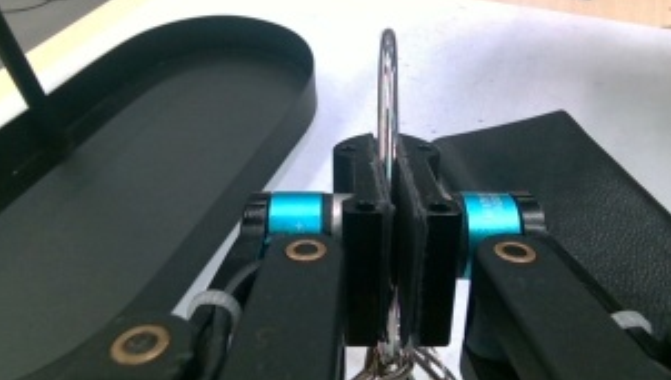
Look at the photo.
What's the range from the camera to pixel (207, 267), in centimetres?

24.7 cm.

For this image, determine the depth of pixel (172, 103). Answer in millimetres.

344 mm.

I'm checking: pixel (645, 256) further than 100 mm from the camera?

Yep.

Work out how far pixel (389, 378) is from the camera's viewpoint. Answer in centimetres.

9.4 cm.

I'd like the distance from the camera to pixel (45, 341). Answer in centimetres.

22.5 cm.

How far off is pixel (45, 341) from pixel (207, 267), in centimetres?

7.8 cm.

